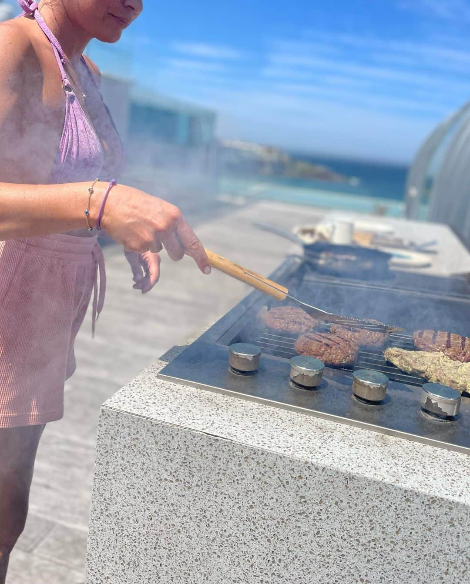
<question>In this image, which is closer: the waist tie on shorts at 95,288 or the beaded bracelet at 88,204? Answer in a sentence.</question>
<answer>It looks like the beaded bracelet is nearer.</answer>
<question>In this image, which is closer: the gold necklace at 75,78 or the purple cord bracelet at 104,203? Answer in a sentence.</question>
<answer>The purple cord bracelet is in front.</answer>
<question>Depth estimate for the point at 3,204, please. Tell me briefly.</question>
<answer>89.6 centimeters from the camera.</answer>
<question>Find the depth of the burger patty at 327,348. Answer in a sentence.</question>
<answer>I'd estimate 111.2 centimeters.</answer>
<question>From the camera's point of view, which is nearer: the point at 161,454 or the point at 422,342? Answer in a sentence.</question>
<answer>The point at 161,454 is closer to the camera.</answer>
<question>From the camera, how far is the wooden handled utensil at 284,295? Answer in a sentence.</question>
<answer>I'd estimate 107.2 centimeters.</answer>
